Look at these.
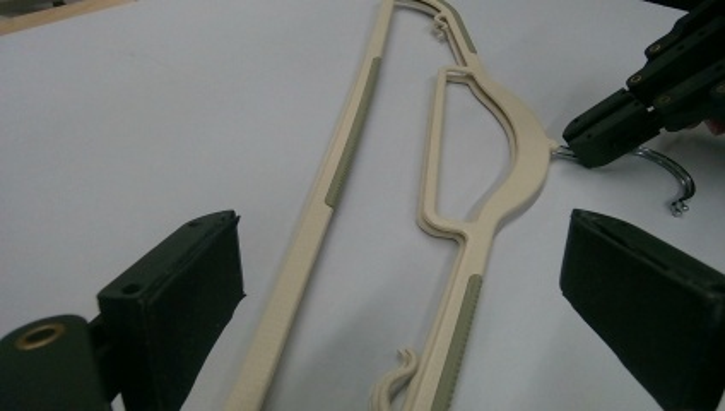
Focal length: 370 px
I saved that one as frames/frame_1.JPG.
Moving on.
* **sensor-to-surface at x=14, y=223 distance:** 18 centimetres
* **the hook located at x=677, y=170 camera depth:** 22 centimetres
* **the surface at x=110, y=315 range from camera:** 6 centimetres
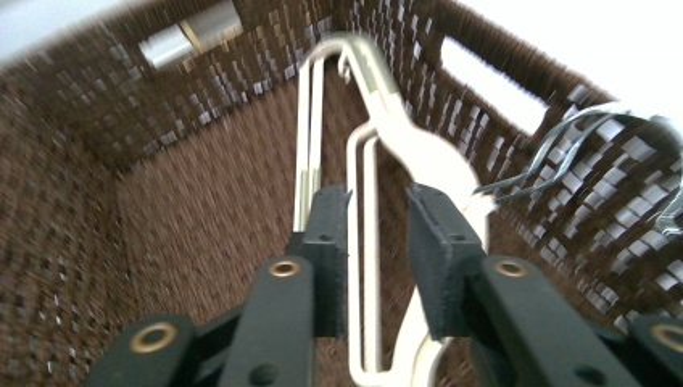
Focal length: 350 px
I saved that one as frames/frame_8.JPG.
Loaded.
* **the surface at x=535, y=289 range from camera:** 6 centimetres
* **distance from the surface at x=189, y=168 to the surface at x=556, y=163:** 28 centimetres
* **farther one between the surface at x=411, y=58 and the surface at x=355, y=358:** the surface at x=411, y=58
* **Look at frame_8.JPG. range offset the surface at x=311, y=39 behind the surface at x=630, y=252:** 16 centimetres
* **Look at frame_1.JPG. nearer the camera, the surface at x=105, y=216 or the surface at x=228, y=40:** the surface at x=105, y=216
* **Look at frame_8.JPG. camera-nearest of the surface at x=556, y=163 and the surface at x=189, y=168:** the surface at x=556, y=163
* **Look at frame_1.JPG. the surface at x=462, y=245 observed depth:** 18 centimetres
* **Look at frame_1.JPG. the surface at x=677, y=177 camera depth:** 22 centimetres
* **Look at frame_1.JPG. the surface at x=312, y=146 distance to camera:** 22 centimetres
